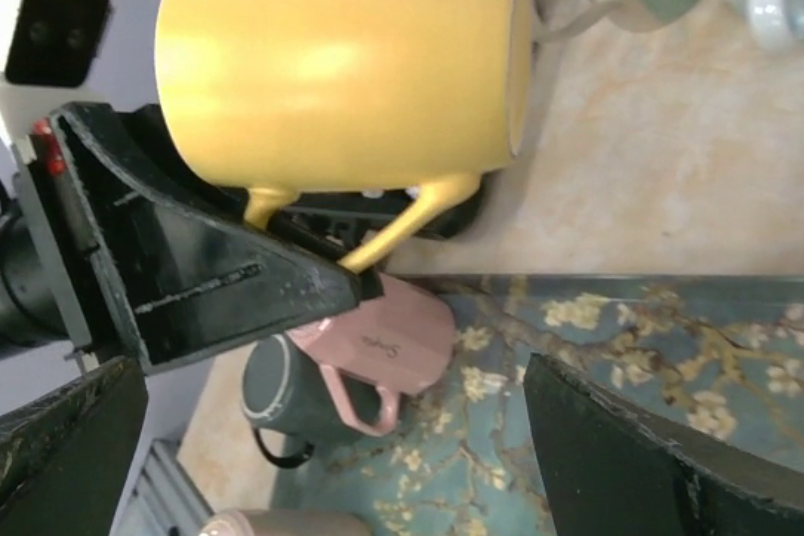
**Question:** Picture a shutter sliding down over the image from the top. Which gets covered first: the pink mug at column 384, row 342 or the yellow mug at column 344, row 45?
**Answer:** The yellow mug.

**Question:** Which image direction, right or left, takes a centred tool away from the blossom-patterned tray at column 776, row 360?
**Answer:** Left.

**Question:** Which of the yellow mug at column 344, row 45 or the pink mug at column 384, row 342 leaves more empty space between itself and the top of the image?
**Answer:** The pink mug.

